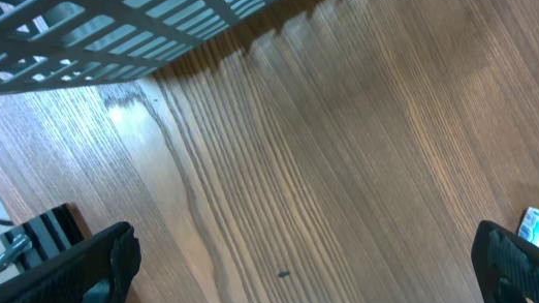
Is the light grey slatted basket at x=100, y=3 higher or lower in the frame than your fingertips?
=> Higher.
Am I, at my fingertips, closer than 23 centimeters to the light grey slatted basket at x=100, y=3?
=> Yes.
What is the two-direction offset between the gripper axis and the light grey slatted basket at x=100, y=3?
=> 8.3 centimeters to the left and 5.6 centimeters up.
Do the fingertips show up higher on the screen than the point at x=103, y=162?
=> No.
